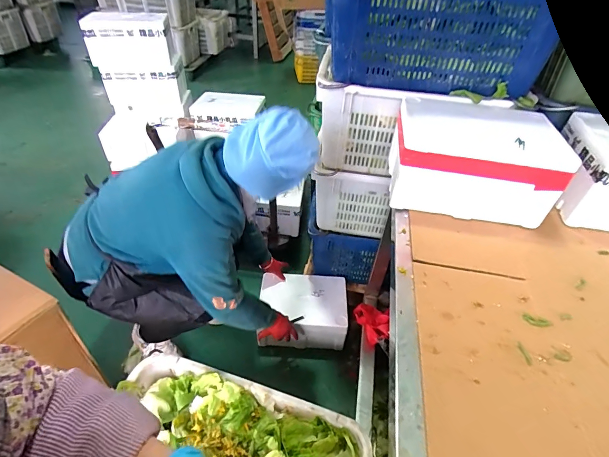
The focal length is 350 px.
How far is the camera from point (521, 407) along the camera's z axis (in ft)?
1.691

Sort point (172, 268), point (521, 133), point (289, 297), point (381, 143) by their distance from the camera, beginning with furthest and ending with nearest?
point (289, 297) > point (381, 143) > point (172, 268) > point (521, 133)

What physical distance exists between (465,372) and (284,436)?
54.7 cm

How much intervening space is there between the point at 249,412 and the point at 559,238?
2.826 ft

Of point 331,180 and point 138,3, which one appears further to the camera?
point 138,3

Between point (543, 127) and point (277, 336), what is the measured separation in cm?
98.0

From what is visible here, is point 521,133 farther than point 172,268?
No

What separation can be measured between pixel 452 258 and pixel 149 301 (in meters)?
0.822

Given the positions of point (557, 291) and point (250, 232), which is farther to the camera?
point (250, 232)

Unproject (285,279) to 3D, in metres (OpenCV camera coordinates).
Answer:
(-0.075, 0.205, 1.377)

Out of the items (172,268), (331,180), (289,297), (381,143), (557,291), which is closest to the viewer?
(557,291)

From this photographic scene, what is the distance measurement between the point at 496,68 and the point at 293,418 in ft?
3.431

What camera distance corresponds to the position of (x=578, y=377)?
1.823 feet

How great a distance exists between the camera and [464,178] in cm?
77.5

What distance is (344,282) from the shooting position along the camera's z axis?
141.3 centimetres

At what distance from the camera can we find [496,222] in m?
0.822

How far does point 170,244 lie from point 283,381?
733mm

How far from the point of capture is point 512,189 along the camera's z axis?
2.508 feet

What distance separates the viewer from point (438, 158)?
2.483 feet

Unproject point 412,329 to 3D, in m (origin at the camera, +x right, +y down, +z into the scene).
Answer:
(0.186, 0.174, 0.596)

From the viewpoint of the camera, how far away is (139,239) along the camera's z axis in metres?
0.865

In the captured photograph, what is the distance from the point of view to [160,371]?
0.966 metres

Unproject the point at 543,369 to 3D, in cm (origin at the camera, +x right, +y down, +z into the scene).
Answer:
(38.9, 23.0, 56.2)
